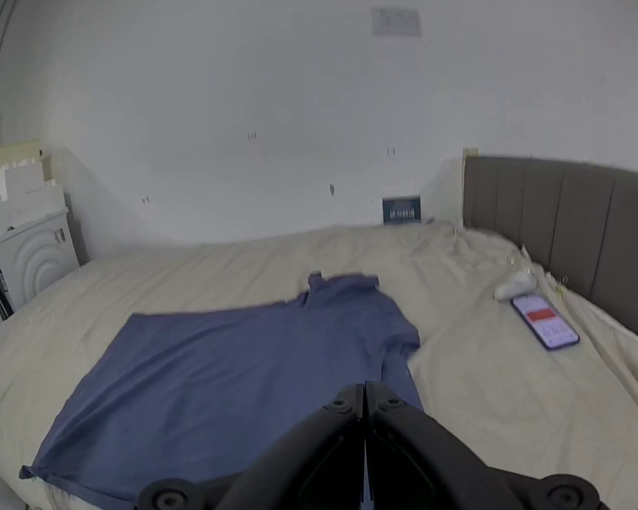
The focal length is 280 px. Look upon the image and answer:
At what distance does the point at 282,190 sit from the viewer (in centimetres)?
124.3

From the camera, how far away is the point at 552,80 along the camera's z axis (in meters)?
0.905

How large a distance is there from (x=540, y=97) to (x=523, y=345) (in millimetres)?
1359

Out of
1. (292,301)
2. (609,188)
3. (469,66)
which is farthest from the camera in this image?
(469,66)

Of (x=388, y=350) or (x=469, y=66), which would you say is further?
(x=469, y=66)

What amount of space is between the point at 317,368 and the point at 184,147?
1234mm

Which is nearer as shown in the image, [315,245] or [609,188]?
[609,188]

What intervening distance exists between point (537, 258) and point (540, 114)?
100.6 centimetres

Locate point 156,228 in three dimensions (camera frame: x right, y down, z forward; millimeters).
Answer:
(-873, -146, 1349)

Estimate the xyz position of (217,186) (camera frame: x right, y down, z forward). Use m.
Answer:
(-0.483, -0.320, 1.256)

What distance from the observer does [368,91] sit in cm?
106.9

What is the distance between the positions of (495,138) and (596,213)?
911mm

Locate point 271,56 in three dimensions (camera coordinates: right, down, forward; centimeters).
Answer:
(-25.0, -88.0, 104.7)

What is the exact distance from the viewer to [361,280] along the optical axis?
61.3cm

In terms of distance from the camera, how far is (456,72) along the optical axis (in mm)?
988

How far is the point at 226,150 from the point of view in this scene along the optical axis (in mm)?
1200

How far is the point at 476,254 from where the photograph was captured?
0.709m

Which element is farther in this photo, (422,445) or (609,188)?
(609,188)

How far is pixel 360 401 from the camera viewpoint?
90 mm

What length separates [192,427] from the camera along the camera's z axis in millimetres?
329

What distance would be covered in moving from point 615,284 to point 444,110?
1037 mm

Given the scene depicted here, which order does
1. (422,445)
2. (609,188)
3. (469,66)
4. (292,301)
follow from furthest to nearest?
(469,66), (292,301), (609,188), (422,445)

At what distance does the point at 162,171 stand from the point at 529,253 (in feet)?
5.117
